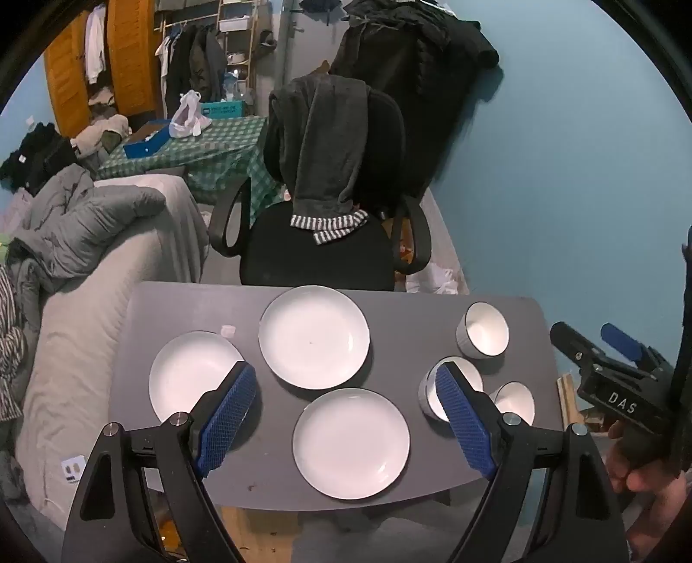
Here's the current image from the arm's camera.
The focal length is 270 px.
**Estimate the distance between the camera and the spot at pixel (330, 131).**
Around 64.6 centimeters

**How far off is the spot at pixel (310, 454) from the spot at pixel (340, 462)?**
Around 4.6 centimeters

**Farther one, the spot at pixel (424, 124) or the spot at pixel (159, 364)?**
The spot at pixel (424, 124)

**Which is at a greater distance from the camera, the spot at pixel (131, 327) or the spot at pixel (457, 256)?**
The spot at pixel (457, 256)

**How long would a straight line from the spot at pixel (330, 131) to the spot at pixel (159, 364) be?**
Around 68.9 centimeters

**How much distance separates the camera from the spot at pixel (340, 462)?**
Around 33.1 centimeters

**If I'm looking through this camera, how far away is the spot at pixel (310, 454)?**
Around 33.0 centimeters

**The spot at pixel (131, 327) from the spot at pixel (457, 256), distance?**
Around 100.7 centimeters

